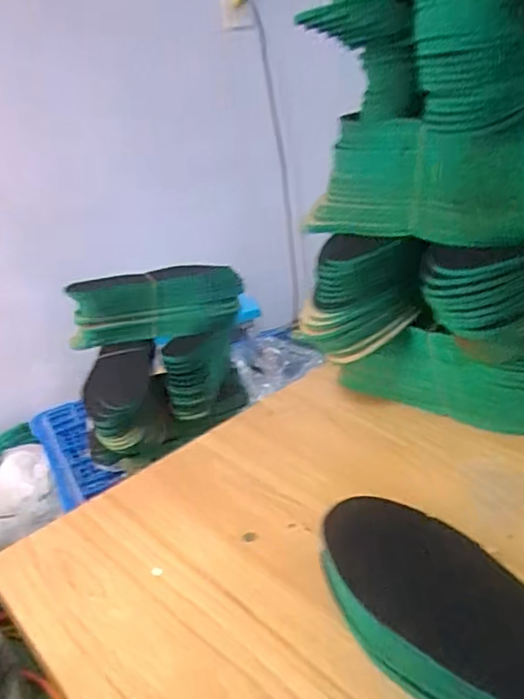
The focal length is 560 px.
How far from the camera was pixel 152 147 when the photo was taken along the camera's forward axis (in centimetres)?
108.5

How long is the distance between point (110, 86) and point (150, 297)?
318 mm

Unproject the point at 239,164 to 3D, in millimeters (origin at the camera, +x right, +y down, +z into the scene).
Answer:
(-50, -407, 1226)

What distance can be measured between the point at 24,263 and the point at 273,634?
55.04 inches

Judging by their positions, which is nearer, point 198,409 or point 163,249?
point 198,409

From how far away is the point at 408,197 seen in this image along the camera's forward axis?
478mm

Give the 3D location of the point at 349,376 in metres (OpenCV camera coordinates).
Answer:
(0.100, 0.031, 0.638)

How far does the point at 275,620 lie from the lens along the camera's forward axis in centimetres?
36.9

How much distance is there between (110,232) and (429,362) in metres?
1.071

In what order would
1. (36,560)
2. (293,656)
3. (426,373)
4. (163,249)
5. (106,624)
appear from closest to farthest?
1. (293,656)
2. (106,624)
3. (36,560)
4. (426,373)
5. (163,249)

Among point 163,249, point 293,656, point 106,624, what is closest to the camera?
point 293,656

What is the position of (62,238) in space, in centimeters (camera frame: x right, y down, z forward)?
(-51.7, -28.8, 144.0)

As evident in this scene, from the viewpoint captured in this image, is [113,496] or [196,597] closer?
[196,597]

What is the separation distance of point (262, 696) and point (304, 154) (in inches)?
46.87

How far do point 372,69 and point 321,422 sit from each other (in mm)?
332

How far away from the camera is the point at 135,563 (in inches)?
16.76

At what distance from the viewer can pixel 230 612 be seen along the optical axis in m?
0.380

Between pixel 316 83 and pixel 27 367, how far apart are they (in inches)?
47.78

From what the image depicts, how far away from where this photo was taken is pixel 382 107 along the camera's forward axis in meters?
0.478

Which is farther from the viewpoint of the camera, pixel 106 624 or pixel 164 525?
pixel 164 525

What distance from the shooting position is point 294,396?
63.3 cm

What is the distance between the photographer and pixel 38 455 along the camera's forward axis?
1496mm

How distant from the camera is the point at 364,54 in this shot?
1.532ft
